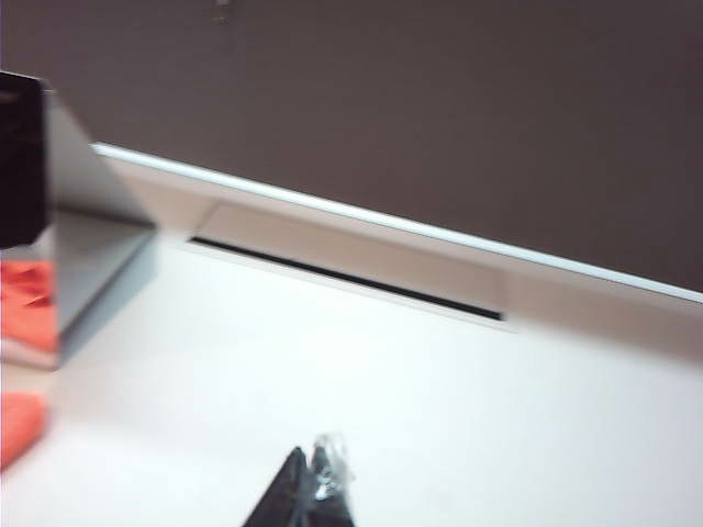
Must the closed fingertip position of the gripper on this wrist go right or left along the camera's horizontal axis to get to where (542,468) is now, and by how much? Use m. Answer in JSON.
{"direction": "right", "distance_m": 0.166}

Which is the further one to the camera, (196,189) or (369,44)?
(196,189)

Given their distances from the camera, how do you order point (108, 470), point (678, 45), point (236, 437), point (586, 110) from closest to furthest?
1. point (108, 470)
2. point (236, 437)
3. point (678, 45)
4. point (586, 110)

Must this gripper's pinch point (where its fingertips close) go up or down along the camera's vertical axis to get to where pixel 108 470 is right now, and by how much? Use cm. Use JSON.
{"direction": "down", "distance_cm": 11.3}

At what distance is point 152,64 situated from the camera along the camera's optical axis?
59.5 cm

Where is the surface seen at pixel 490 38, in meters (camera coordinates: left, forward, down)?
(-0.135, 0.510, -0.227)

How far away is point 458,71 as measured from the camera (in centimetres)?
53.6

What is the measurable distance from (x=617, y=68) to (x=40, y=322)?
0.581m

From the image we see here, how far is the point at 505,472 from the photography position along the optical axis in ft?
1.377

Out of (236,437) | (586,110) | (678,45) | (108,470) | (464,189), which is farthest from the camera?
(464,189)

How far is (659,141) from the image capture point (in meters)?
0.539

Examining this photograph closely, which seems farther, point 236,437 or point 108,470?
point 236,437

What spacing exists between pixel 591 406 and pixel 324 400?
10.39 inches

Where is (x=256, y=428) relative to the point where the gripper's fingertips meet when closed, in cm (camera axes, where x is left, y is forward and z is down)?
(7.4, 31.3, 9.9)

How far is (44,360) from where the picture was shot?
0.415m

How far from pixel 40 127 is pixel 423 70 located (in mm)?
368

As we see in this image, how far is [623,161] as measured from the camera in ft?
1.839

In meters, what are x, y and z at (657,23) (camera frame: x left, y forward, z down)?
(-0.283, 0.472, -0.226)

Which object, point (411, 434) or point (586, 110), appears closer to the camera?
point (411, 434)

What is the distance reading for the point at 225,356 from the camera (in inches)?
18.08

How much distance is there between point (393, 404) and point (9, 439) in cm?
29.4

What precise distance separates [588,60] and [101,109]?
578 millimetres

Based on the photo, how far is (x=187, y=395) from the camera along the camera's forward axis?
421 millimetres

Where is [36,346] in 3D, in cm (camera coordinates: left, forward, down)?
(26.3, 41.1, 6.9)

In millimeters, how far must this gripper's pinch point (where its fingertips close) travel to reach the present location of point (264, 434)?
333

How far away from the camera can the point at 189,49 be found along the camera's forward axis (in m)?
0.576

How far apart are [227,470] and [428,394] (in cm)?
19.0
